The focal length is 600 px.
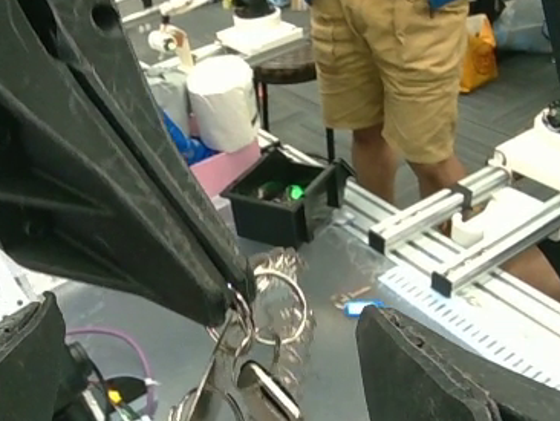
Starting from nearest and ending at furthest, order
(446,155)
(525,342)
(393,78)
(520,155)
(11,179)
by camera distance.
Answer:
(11,179), (525,342), (520,155), (393,78), (446,155)

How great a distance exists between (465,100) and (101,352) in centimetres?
255.6

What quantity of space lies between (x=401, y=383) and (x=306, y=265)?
2.289 feet

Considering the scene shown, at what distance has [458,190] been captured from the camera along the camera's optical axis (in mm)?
877

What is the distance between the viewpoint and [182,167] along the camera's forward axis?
0.146 m

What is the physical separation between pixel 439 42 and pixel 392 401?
128.2 cm

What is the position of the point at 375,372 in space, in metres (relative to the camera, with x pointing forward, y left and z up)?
(0.135, -0.021, -0.036)

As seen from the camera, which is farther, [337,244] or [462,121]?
[462,121]

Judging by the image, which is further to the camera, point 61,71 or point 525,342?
point 525,342

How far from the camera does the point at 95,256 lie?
0.167 m

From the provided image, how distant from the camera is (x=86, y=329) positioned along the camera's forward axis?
2.431 ft

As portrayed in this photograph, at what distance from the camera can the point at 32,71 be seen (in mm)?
139

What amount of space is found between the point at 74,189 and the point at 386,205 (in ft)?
2.572

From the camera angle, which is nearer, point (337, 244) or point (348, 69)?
point (337, 244)

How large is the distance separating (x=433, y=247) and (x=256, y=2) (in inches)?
32.23

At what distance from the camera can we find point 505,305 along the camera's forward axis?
2.375ft

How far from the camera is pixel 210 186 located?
948mm

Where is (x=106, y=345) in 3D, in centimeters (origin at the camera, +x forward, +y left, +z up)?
(72.0, 21.5, -16.6)

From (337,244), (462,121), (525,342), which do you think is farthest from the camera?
(462,121)

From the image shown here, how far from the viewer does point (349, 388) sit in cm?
64.1

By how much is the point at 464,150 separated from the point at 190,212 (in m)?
2.527

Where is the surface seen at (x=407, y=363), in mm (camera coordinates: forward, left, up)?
(113, -24, -29)

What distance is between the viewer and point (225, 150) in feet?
3.091
